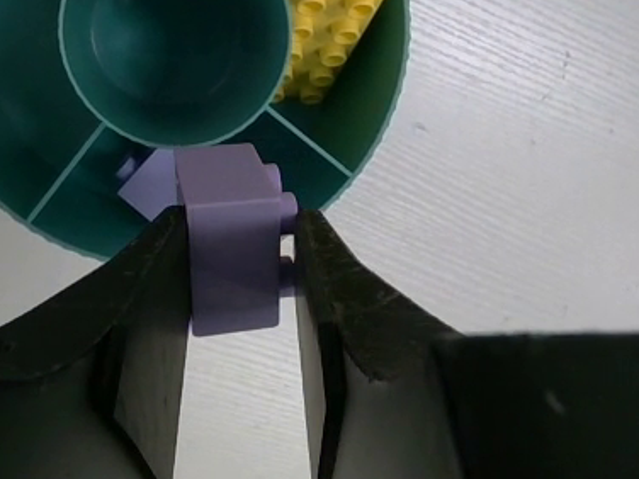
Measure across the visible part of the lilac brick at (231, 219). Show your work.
Actual span ≈ 4.5 cm
Edge pixels: (224, 144), (243, 330)
Span in pixels = sqrt((243 - 224)^2 + (330 - 144)^2) = 187 px
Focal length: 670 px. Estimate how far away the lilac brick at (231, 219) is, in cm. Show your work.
Distance from the camera = focal length * actual span / span in pixels = 670 * 4.5 / 187 = 16.1 cm
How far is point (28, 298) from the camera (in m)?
0.30
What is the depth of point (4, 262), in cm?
29.7
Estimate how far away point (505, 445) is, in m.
0.03
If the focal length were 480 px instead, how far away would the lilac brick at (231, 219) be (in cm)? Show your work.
Distance from the camera = focal length * actual span / span in pixels = 480 * 4.5 / 187 = 11.6 cm
